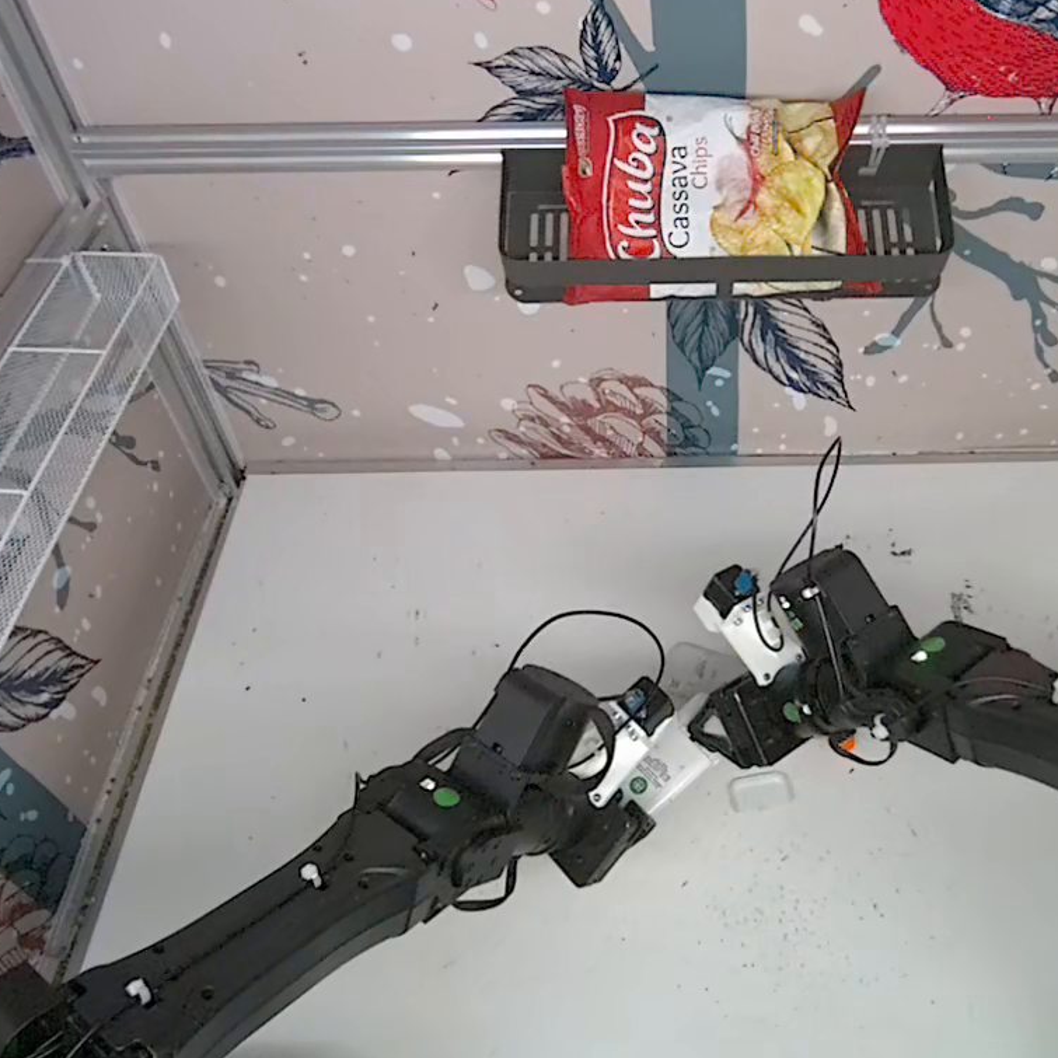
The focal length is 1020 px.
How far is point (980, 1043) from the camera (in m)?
0.82
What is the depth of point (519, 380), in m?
1.19
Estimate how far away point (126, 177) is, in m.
0.99
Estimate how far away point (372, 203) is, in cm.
102.6
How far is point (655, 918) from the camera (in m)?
0.88
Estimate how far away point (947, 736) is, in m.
0.63
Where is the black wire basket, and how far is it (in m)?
(908, 216), 0.960 m
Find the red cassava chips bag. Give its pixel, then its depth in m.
(652, 177), 0.885 m
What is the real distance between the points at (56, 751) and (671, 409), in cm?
74.0
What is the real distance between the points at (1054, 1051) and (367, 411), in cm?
97.2
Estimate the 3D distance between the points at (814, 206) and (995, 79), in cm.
23.7
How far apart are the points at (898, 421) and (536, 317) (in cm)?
45.0
